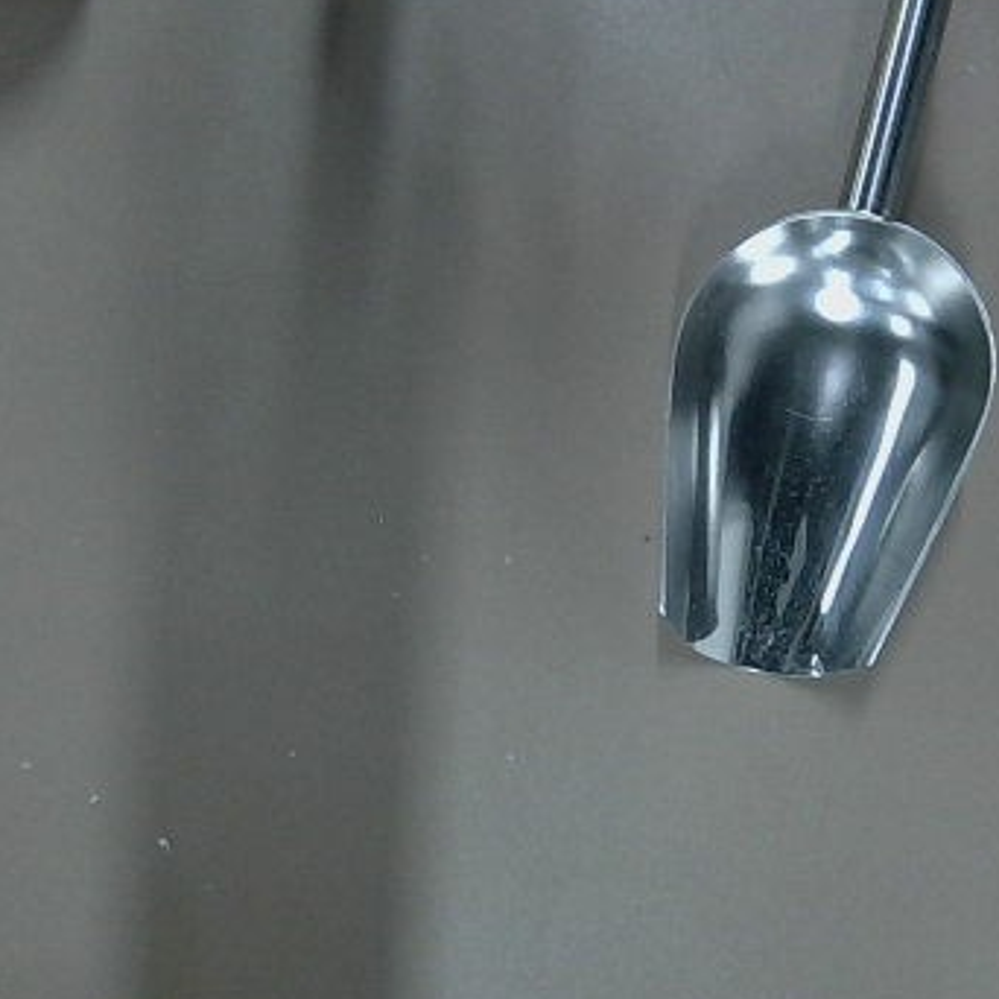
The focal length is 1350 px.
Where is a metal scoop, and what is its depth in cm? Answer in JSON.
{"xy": [836, 351], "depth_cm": 42.0}
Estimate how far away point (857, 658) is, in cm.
43.4
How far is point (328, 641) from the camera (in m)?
0.441
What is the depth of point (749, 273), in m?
0.415
